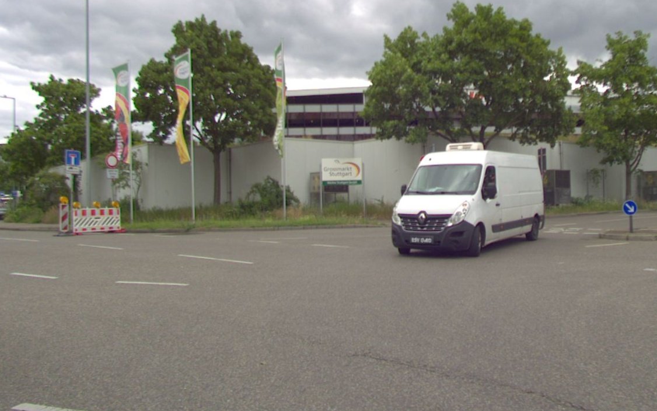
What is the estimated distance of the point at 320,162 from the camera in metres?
34.1

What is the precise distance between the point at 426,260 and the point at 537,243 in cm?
444

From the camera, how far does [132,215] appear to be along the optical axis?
34312 millimetres

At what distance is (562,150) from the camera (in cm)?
3567

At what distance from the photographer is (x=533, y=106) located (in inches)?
1185

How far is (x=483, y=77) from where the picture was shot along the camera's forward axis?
26168 millimetres

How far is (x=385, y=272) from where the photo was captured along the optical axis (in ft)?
33.3

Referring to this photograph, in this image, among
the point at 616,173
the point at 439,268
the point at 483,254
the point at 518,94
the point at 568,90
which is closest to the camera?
the point at 439,268

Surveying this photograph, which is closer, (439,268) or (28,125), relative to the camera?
(439,268)

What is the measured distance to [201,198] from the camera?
1458 inches

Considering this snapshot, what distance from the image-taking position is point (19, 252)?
1670 centimetres

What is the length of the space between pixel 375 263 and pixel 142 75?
2369 centimetres

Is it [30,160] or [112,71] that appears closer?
[112,71]

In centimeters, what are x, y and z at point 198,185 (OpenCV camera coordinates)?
(-786, -119, 3695)

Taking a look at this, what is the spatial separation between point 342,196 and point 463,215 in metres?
19.6

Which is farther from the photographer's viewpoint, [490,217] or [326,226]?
[326,226]

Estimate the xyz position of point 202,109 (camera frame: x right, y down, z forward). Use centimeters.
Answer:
(-673, -506, 3249)

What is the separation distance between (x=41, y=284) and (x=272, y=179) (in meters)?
23.1

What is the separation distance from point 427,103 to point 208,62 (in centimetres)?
1279

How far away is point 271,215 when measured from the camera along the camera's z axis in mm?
30706

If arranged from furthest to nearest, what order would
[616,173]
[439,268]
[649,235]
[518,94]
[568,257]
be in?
[616,173]
[518,94]
[649,235]
[568,257]
[439,268]

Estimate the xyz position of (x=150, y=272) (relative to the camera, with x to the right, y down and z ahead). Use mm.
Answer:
(-3271, 1195, 11408)

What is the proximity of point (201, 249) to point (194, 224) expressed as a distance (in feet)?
36.2
